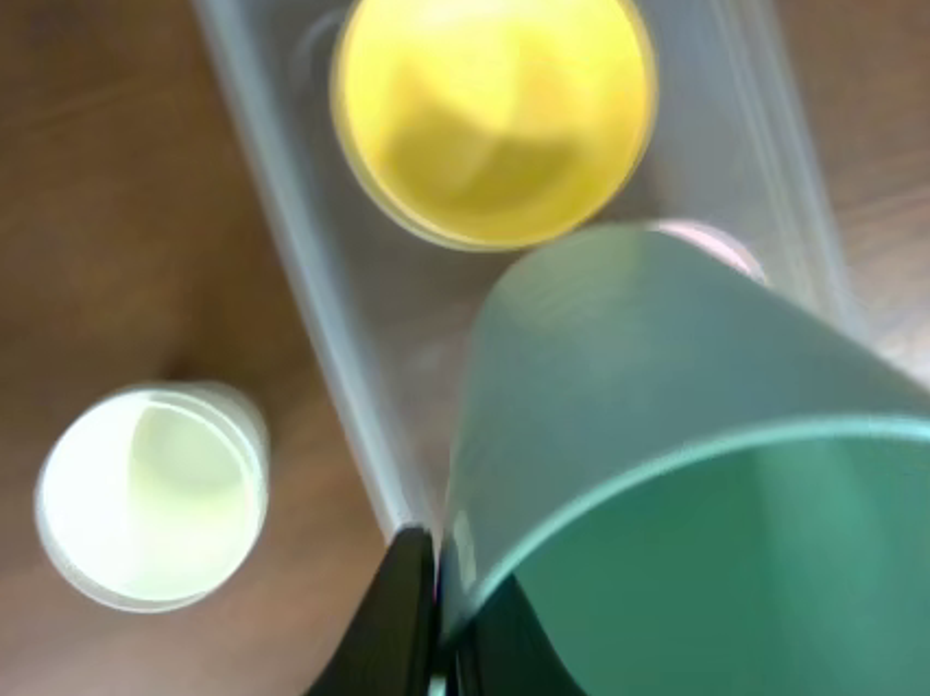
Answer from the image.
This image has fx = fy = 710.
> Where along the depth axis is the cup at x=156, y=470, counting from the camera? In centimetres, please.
31.3 centimetres
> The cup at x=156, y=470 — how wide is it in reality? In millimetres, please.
80 millimetres
